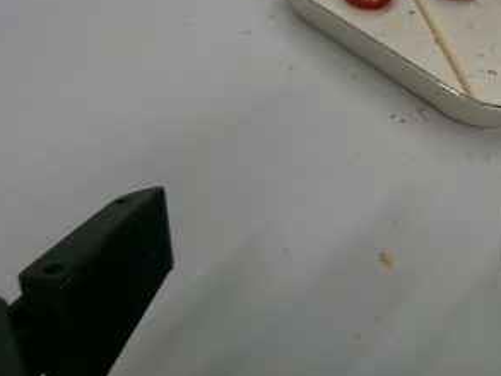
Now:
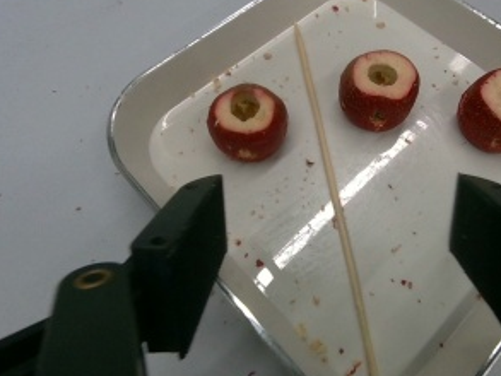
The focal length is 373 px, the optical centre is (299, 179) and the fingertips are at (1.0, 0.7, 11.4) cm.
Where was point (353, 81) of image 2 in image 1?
out of view
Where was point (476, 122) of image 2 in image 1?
out of view
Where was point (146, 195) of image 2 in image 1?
[318, 5]
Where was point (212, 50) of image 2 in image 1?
out of view
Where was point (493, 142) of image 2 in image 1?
out of view
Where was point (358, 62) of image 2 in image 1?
out of view
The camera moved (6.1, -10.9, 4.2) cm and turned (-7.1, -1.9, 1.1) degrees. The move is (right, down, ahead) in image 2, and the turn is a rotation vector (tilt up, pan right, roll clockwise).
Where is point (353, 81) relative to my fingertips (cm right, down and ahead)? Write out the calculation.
In image 1: out of view, so can't triangulate
Estimated depth ≈ 13.5 cm
Right of the camera = (x - centre x) × depth / focal length = (353 - 299) × 13.5 / 373 = 2.0 cm
Down from the camera = (y - centre y) × depth / focal length = (81 - 179) × 13.5 / 373 = -3.5 cm
From the fingertips = (right, down, depth) - fingertips = (2.0, -3.5, 13.5) - (1.0, 0.7, 11.4) = (1.0, -4.2, 2.1) cm
If I closed now, would that point be between the fingertips? no
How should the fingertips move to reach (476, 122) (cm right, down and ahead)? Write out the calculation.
In image 1: out of view, so can't triangulate
Estimated depth ≈ 13.7 cm
Right of the camera = (x - centre x) × depth / focal length = (476 - 299) × 13.7 / 373 = 6.5 cm
Down from the camera = (y - centre y) × depth / focal length = (122 - 179) × 13.7 / 373 = -2.1 cm
From the fingertips = (right, down, depth) - fingertips = (6.5, -2.1, 13.7) - (1.0, 0.7, 11.4) = (5.5, -2.8, 2.3) cm
If I closed now, would that point be between the fingertips? no
